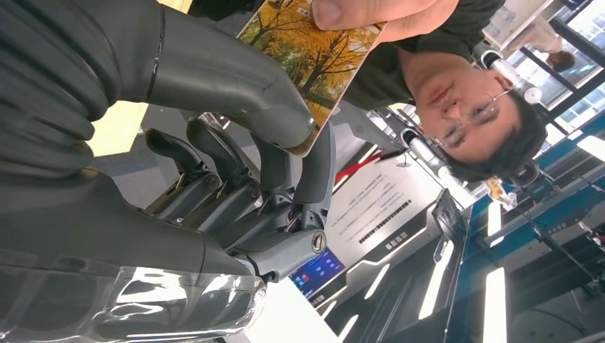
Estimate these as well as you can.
Operator: Which is the more distant of the spot at (588, 305) and the spot at (439, 163)?
Robot: spot at (588, 305)
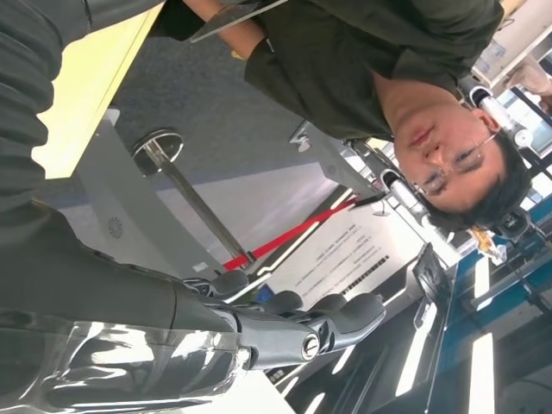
Operator: Which is the more distant of the spot at (260, 134) and the spot at (173, 122)?
Robot: spot at (260, 134)
